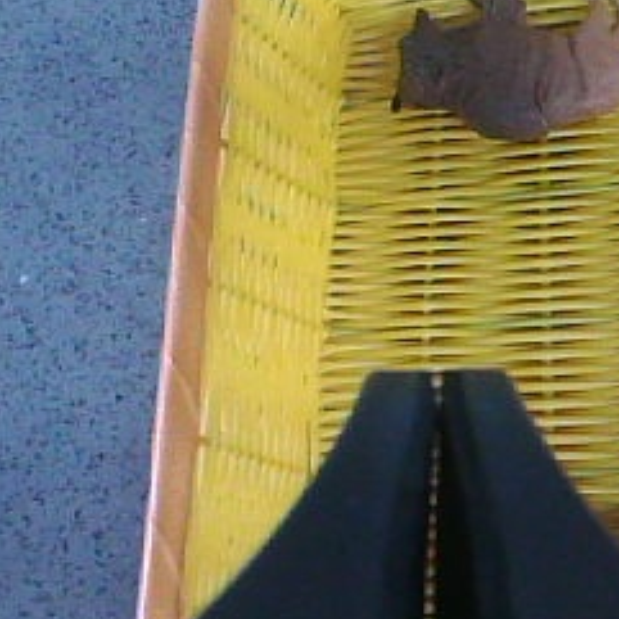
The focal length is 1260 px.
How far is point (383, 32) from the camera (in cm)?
46.5
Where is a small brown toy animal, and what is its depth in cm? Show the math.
Location: (514, 80)
Edges: (520, 140), (524, 6)
Span in pixels = sqrt((524 - 520)^2 + (140 - 6)^2) = 134 px
Real span: about 4.8 cm
Distance from the camera = focal length * real span / span in pixels = 1260 * 4.8 / 134 = 45.1 cm
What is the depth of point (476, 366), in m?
0.417
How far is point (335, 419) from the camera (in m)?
0.413
